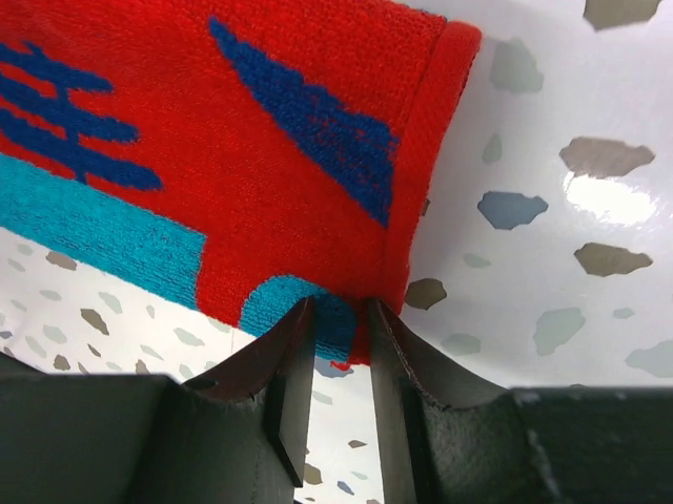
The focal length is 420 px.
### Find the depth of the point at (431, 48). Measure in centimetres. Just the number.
10.4

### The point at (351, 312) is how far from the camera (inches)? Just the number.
5.7

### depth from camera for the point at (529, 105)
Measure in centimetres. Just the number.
10.7

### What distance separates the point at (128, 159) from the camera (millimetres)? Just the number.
146

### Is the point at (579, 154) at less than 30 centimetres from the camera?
yep

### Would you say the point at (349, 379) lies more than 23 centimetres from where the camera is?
nope

